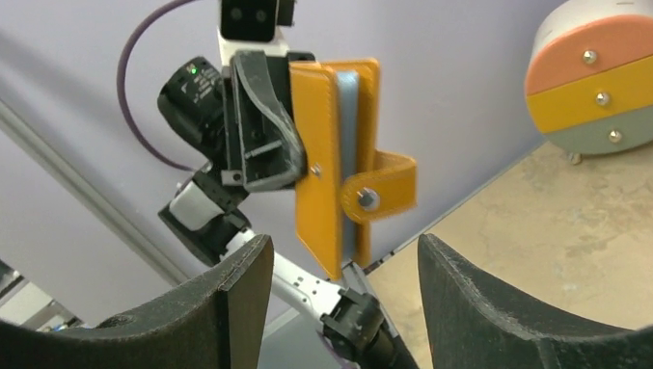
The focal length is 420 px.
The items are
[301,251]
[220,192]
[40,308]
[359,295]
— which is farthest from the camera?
[40,308]

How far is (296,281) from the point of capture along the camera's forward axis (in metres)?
0.620

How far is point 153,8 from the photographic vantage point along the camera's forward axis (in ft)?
2.314

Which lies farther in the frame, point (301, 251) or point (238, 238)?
point (301, 251)

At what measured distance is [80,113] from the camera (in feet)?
2.406

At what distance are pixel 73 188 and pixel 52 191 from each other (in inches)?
7.09

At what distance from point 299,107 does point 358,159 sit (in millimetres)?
53

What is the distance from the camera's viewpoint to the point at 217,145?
396 mm

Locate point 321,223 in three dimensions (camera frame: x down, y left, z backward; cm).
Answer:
(2.0, 0.2, -21.5)

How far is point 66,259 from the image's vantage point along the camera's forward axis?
0.936 m

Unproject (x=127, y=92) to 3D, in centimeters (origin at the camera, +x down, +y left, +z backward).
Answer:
(-15.8, 33.9, -73.9)

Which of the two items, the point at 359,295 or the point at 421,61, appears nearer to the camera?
the point at 359,295

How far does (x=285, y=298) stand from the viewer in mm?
628

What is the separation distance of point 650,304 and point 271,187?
511 millimetres

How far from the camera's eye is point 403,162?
0.644ft

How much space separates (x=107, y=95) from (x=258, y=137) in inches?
21.90

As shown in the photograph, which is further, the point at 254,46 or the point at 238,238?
the point at 238,238

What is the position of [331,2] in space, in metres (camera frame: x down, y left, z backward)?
(-0.324, -0.010, -0.757)

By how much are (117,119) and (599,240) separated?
812mm

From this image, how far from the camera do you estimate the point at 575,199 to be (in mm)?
693

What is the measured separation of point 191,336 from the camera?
0.241ft

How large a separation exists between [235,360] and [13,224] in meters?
1.018

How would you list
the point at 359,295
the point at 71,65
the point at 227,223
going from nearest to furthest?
the point at 359,295 < the point at 227,223 < the point at 71,65
